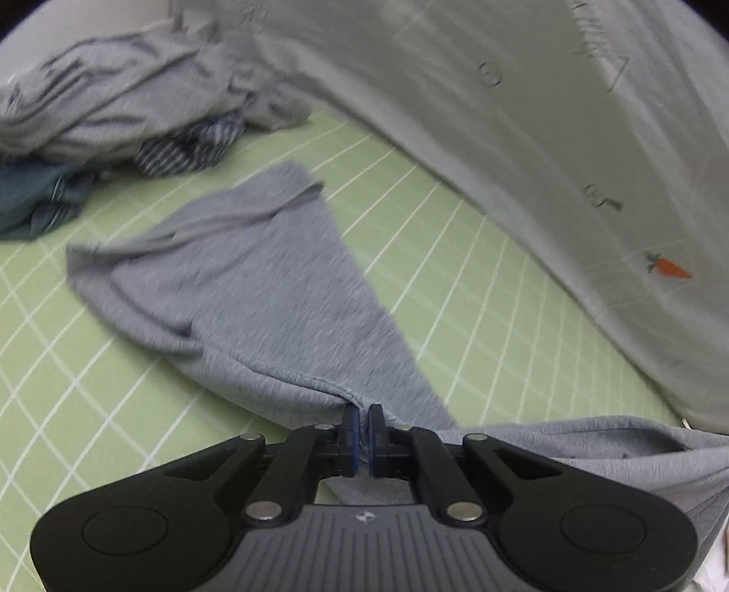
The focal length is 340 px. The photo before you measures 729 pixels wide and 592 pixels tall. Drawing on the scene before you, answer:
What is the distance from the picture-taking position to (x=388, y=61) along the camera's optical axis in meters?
0.328

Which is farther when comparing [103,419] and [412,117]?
[412,117]

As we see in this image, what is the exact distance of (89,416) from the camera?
160mm

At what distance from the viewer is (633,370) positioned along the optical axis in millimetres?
414

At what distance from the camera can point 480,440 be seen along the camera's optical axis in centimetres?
9.2

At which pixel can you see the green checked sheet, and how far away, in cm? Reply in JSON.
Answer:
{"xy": [479, 292], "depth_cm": 33.5}

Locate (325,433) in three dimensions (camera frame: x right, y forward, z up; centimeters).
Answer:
(-1.2, 10.2, -3.2)

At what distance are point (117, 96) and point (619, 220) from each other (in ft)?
1.725

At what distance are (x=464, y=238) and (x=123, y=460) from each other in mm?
383

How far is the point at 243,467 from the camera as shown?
77 millimetres

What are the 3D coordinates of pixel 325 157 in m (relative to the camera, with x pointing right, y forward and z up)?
(-0.043, 0.346, 0.196)

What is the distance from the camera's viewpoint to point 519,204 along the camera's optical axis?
1.275 ft

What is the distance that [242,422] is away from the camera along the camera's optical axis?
200 mm

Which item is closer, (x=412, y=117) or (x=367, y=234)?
(x=367, y=234)

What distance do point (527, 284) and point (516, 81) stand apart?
24.5 centimetres

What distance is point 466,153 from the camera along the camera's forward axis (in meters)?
0.378

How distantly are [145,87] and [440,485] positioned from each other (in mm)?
334

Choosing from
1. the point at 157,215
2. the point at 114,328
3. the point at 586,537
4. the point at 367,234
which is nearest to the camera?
the point at 586,537
